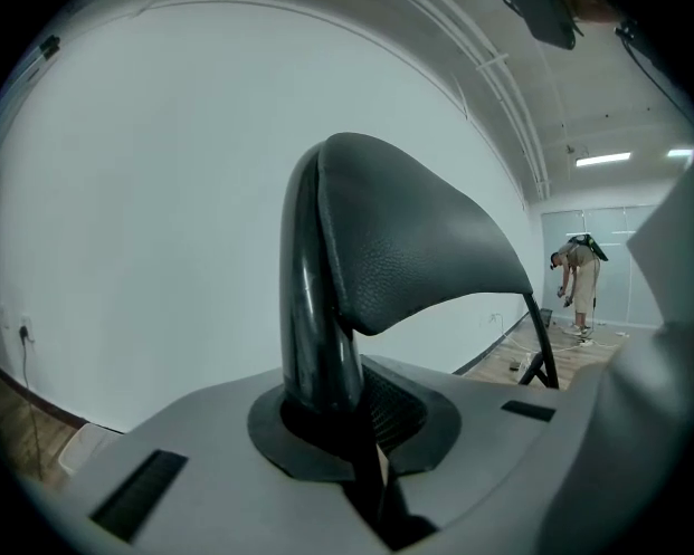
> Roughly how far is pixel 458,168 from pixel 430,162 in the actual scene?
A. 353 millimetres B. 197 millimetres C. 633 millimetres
A.
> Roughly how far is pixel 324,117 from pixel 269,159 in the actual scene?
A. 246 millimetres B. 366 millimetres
A.
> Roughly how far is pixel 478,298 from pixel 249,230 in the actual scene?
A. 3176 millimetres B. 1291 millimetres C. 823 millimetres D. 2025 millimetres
B.
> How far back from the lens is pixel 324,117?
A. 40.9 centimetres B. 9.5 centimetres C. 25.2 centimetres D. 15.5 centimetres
A.
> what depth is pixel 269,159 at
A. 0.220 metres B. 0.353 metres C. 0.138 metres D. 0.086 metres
B.
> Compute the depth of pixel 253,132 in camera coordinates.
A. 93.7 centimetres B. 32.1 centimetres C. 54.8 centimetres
B.
